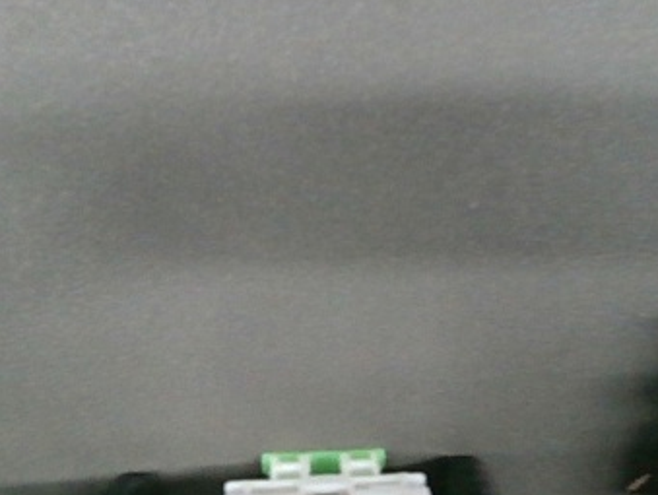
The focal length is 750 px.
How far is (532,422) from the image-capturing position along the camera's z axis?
0.484 feet

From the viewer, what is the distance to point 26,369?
0.453 ft

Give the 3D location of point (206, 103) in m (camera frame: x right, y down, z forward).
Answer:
(-0.020, -0.024, 0.127)

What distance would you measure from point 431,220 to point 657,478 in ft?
0.243

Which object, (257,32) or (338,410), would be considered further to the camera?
(338,410)

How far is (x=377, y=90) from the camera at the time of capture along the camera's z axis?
12.7cm

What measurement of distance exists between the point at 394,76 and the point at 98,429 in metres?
0.085

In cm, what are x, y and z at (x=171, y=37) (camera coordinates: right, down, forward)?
(-2.6, -3.4, 12.3)

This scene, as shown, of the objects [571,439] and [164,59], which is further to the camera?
[571,439]

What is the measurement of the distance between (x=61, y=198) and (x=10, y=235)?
0.037 ft

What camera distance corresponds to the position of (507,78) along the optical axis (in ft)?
0.420

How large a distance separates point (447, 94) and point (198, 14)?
43 mm

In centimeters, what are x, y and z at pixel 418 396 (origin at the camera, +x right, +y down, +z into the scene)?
(1.7, 2.9, 14.4)

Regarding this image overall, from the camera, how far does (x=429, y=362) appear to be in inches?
5.61

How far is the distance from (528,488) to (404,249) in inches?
2.28

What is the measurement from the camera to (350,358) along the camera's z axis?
14.1cm

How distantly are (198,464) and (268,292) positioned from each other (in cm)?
3.8

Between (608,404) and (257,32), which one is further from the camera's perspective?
(608,404)

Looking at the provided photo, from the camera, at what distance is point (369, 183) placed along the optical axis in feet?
0.433

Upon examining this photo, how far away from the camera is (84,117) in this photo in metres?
0.126

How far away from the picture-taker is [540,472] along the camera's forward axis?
0.495 ft
